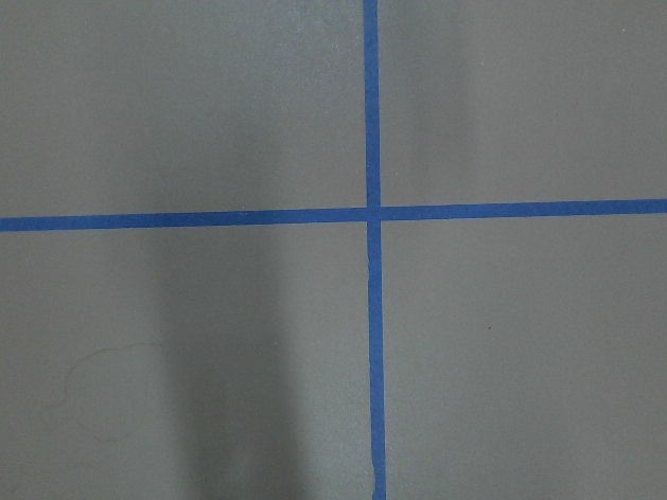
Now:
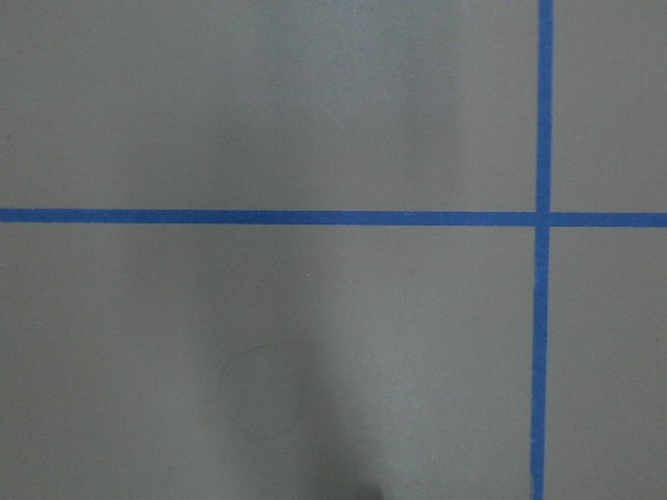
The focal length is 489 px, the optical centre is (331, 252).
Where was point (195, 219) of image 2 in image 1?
[34, 225]
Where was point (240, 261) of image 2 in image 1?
[80, 265]
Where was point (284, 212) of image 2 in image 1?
[121, 215]
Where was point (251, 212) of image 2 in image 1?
[89, 216]
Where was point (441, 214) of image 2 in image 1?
[275, 212]
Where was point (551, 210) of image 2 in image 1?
[382, 204]
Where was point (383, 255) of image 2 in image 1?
[220, 255]
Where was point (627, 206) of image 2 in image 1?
[454, 199]
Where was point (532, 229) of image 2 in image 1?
[364, 224]
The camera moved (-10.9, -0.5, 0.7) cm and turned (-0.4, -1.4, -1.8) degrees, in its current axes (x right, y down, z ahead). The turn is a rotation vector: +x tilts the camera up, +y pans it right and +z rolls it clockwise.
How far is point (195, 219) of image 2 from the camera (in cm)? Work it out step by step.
In image 1: (34, 225)
Lens distortion: small
Corrected for the turn = (34, 225) rotated by (0.4, 1.4, 1.8) degrees = (51, 213)
Disparity in x = 51 - 195 = -144 px
Pixels from centre = 51 - 331 = -280 px
Depth = (focal length * move right - pixels from centre * move ahead) / disparity = (489 * (-10.9) - (-280) * 0.7) / (-144) = (-5330.1 - (-196)) / (-144) = -5134.1 / (-144) = 35.7 cm
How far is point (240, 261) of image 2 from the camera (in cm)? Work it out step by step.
In image 1: (80, 265)
Lens distortion: small
Corrected for the turn = (80, 265) rotated by (0.4, 1.4, 1.8) degrees = (95, 254)
Disparity in x = 95 - 240 = -145 px
Pixels from centre = 95 - 331 = -236 px
Depth = (focal length * move right - pixels from centre * move ahead) / disparity = (489 * (-10.9) - (-236) * 0.7) / (-145) = (-5330.1 - (-165.2)) / (-145) = -5164.9 / (-145) = 35.6 cm
